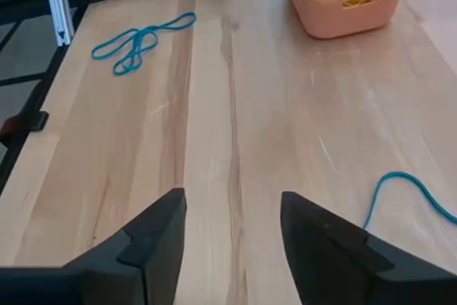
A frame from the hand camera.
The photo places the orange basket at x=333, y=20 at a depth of 30.9 cm.
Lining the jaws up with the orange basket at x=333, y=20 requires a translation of 11.3 cm to the right and 6.2 cm up.
